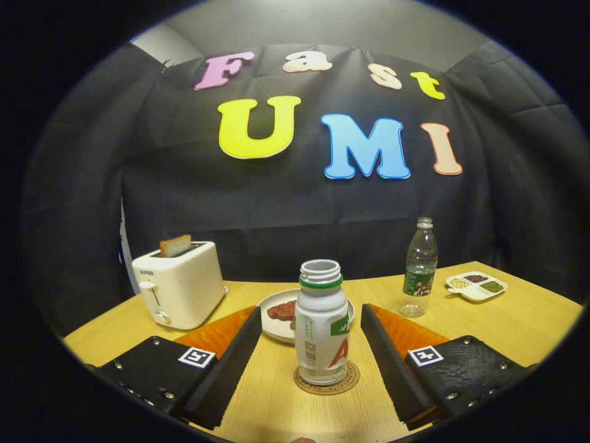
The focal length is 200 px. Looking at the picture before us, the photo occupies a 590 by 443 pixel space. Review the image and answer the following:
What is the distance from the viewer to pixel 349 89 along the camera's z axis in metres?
0.664

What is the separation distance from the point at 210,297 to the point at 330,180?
0.527 m

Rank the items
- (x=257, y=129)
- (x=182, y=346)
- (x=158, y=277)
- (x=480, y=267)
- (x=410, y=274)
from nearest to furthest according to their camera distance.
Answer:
(x=182, y=346) → (x=158, y=277) → (x=410, y=274) → (x=480, y=267) → (x=257, y=129)

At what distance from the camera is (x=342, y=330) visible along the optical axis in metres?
0.141

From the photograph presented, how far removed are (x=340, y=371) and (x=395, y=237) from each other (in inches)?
23.93

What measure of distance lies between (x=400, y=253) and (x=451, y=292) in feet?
1.066

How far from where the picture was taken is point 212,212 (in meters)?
0.618

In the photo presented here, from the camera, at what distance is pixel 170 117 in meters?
0.600

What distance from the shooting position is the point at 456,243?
2.213ft

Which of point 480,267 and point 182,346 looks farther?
point 480,267

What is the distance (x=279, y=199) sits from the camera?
0.635 m

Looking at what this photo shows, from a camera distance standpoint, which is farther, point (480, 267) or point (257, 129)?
point (257, 129)

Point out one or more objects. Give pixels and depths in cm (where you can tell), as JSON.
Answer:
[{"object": "white juice bottle", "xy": [321, 328], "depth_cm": 13.7}, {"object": "white toaster", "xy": [179, 284], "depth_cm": 28.2}, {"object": "clear water bottle", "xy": [420, 268]}, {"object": "white plate", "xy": [276, 325], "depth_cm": 32.5}, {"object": "round cork coaster", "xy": [331, 390]}, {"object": "divided snack dish", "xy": [475, 285], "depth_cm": 31.4}]

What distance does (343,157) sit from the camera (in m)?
0.653

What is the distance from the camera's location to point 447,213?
67.2 centimetres

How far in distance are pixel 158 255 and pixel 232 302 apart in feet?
0.705

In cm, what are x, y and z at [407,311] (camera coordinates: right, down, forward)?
(20.6, 19.2, 29.8)

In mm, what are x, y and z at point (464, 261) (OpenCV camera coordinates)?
(784, 210, 676)
